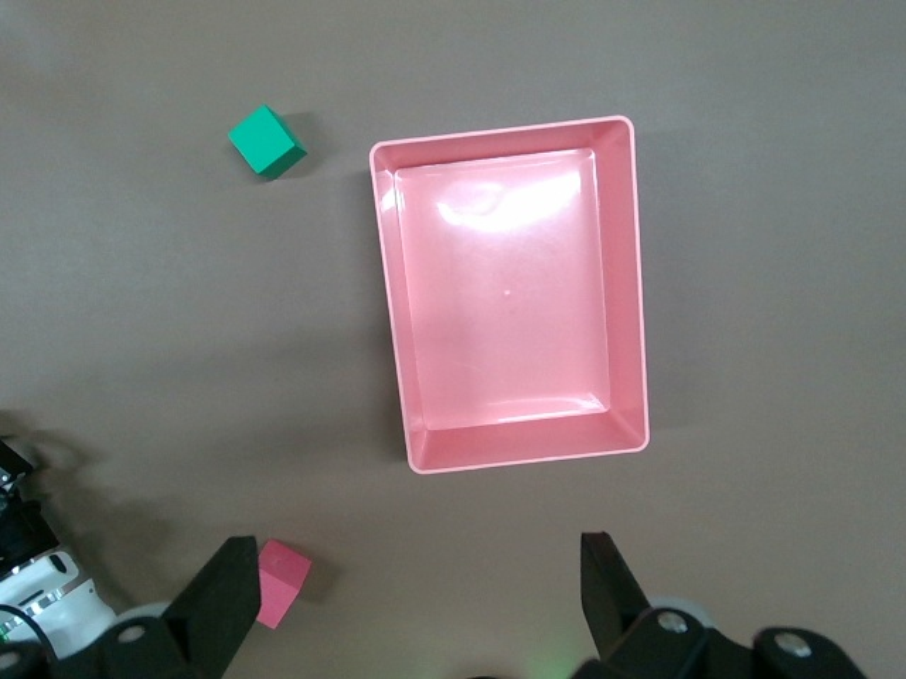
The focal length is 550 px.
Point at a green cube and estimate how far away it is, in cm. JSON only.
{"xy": [265, 140], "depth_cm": 54.0}
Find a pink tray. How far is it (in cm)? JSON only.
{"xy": [630, 283], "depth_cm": 53.4}
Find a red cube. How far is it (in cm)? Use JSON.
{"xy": [281, 582], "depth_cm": 62.2}
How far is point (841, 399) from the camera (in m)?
0.637
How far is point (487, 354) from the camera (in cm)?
63.0
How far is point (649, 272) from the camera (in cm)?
61.1
